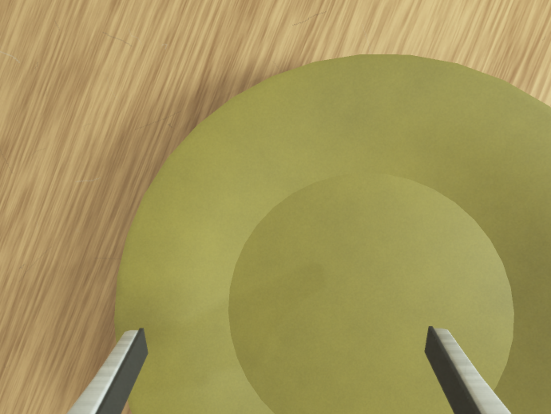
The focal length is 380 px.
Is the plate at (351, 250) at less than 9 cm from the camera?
no
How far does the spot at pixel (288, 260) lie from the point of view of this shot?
approximately 17.0 cm
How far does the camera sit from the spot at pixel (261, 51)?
approximately 17.9 cm
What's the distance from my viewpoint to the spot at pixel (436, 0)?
approximately 16.9 cm
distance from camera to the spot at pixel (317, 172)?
approximately 16.8 cm
